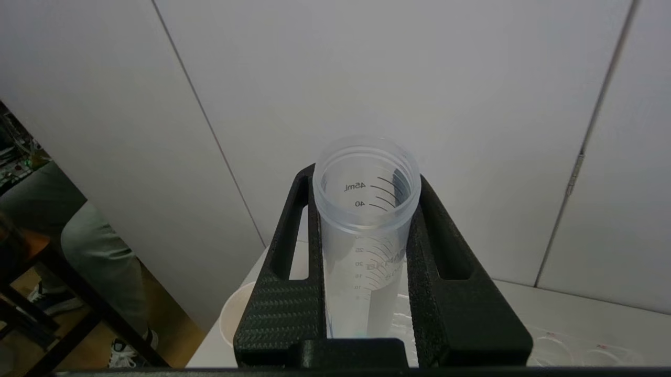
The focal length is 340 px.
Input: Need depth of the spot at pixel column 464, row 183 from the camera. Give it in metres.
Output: Close to 0.347m.
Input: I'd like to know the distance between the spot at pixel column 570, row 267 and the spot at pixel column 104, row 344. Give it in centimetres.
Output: Estimated: 138.0cm.
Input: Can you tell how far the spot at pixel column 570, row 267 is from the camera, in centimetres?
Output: Close to 36.4cm.
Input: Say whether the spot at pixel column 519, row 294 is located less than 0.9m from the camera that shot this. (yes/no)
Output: yes
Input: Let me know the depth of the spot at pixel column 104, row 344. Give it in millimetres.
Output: About 1149mm.
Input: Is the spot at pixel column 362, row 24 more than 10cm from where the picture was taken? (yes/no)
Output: yes
